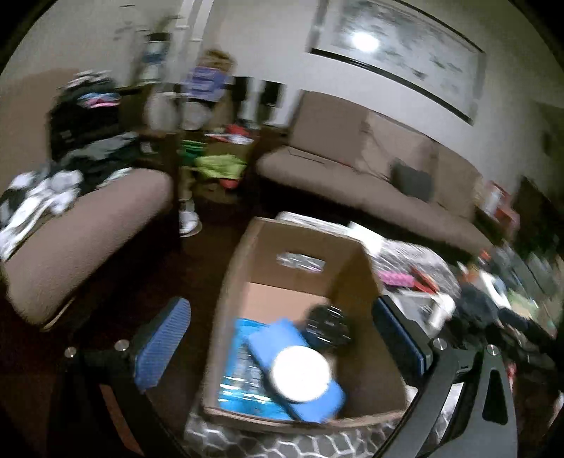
How far is the surface at column 273, row 371 away from the surface at column 285, row 169? Answer in millimetres.
About 1077 mm

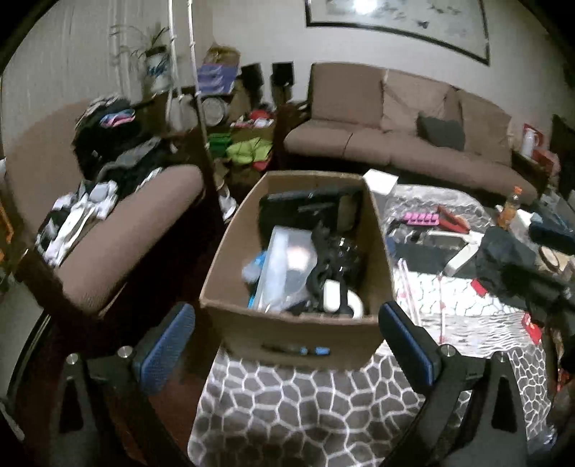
How far is the surface at column 106, row 253 away from the surface at column 159, row 164? Answer in millimetres.
About 482 mm

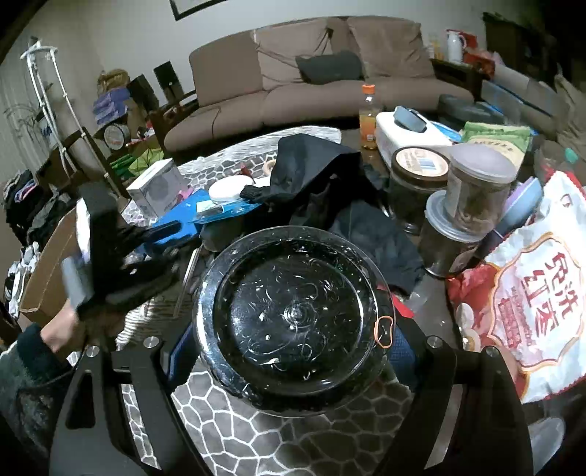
How far is the surface at column 381, row 138 away from the surface at column 117, row 186? Answer in millimetres.
About 1558 mm

